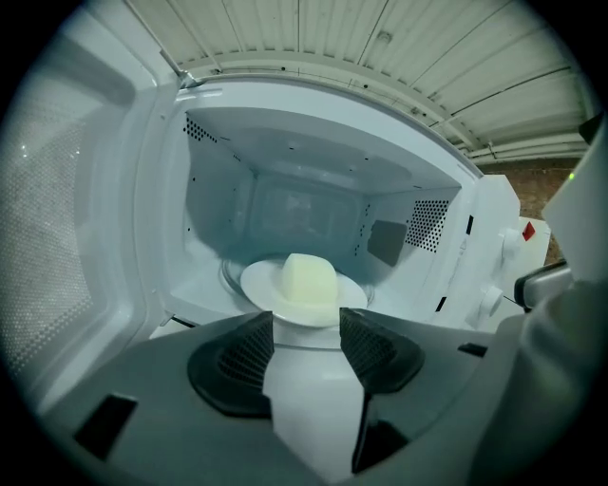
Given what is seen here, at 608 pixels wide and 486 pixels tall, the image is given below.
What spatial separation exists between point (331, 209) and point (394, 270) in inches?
8.50

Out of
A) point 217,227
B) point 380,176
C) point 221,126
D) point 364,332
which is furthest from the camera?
point 217,227

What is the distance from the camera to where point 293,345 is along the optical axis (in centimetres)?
12.5

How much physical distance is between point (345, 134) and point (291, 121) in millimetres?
46

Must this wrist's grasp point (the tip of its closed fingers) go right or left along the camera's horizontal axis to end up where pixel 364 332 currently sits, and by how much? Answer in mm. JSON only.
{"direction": "right", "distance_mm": 23}

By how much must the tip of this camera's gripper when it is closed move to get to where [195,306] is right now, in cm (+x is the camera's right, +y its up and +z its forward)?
(-11.5, -1.0, 0.3)

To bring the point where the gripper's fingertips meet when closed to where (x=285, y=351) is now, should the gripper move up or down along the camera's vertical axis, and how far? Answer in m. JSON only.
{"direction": "down", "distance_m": 0.068}

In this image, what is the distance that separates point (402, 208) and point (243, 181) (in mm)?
308

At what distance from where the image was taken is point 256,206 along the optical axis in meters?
0.34

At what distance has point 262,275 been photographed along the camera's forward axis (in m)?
0.17

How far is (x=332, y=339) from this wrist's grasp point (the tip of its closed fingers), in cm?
5.2

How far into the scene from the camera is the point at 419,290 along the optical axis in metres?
0.15

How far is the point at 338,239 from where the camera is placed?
1.241 ft

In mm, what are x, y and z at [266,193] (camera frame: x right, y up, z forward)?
(-96, 120, 340)

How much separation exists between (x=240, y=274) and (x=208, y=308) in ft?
0.21

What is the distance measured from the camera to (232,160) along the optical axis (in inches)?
7.81

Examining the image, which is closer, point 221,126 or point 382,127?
point 382,127

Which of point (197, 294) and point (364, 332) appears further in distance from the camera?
point (197, 294)

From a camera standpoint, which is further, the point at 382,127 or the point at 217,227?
the point at 217,227

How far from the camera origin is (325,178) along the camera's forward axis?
11.99 inches

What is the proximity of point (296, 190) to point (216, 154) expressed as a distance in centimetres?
21.6

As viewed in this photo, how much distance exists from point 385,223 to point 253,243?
0.989 feet

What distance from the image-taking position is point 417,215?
17.2 cm

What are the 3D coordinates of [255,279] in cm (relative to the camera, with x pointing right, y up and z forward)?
(-5.8, -4.4, 15.9)

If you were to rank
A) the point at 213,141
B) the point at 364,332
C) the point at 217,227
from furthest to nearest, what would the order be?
the point at 217,227 → the point at 213,141 → the point at 364,332

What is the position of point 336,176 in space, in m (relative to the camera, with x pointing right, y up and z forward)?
(0.065, 0.136, 0.281)

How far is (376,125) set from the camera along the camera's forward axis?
0.09m
